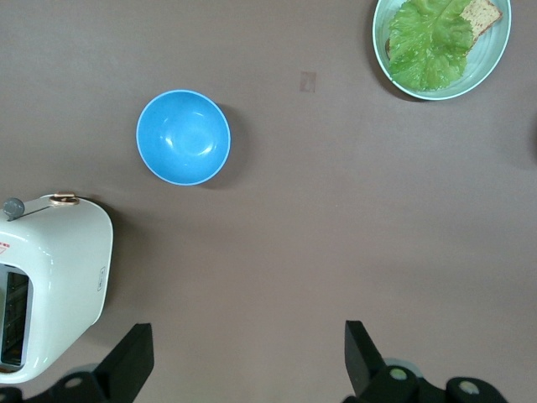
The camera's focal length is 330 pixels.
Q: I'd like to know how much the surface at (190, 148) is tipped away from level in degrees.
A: 5
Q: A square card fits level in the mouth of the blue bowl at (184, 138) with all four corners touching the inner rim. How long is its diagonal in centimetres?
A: 12.7
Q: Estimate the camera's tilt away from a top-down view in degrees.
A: 12
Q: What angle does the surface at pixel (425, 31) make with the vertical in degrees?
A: 81
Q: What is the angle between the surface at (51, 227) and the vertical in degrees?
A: 3
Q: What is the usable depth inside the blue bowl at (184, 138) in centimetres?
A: 4.5
